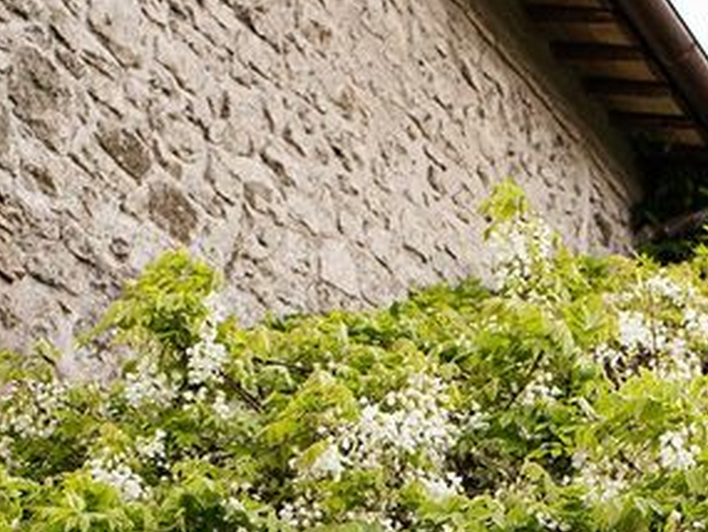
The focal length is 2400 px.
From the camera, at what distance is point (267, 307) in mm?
7430

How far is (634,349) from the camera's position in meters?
6.86

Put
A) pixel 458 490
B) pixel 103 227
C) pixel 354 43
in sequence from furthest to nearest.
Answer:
pixel 354 43
pixel 103 227
pixel 458 490

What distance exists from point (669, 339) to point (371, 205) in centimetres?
119

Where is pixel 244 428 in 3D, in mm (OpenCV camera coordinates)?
(-265, 395, 5849)

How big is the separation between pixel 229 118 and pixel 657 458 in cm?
253

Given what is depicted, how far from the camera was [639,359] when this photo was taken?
7314 mm

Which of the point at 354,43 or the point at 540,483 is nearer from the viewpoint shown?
the point at 540,483

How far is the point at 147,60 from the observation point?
7.10m

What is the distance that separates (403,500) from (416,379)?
0.34m

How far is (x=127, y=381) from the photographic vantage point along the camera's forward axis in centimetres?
604

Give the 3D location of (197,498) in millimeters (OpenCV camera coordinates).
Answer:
(-354, 527, 5467)

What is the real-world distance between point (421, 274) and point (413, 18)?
965 mm

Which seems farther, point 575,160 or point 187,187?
point 575,160

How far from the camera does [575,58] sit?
31.2ft

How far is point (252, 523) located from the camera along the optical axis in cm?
551

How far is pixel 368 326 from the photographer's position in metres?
6.76

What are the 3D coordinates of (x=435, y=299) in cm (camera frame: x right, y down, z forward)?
(26, 11, 771)

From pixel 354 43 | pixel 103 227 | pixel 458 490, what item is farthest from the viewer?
pixel 354 43

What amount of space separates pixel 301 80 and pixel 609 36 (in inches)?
73.0

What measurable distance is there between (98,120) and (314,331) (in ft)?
3.50

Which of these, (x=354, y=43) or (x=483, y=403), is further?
(x=354, y=43)

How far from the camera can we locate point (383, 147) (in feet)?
27.0
